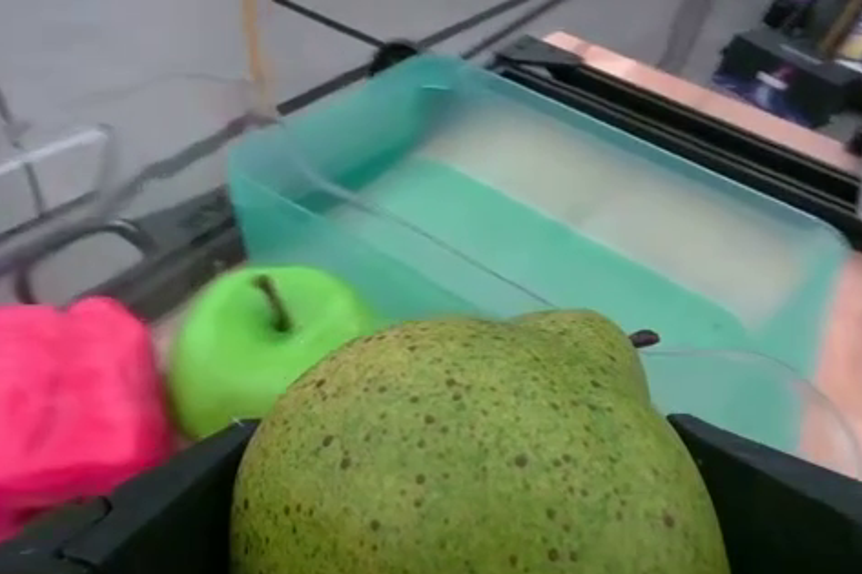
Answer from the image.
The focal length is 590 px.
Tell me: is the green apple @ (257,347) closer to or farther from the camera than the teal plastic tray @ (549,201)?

Closer

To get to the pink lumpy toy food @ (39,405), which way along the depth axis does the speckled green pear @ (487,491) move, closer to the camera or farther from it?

Farther

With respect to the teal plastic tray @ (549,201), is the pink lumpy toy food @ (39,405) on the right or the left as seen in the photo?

Left

